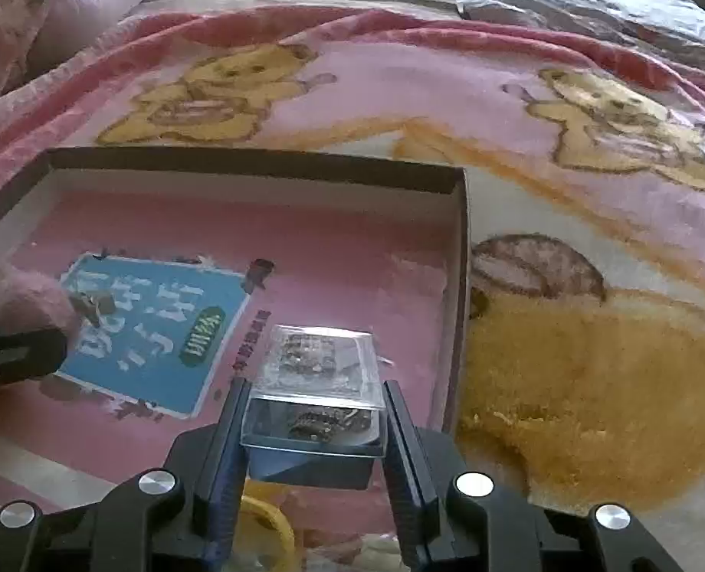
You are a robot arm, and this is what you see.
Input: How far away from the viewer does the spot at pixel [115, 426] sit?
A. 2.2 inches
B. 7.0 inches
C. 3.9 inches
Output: B.
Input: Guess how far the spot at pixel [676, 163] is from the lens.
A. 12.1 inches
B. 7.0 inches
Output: A.
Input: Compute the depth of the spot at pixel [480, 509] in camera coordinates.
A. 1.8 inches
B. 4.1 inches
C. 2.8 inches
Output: C.
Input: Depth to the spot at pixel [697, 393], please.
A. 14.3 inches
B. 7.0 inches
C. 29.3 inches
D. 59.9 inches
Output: B.
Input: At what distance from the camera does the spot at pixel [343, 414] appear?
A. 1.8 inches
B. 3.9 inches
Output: B.
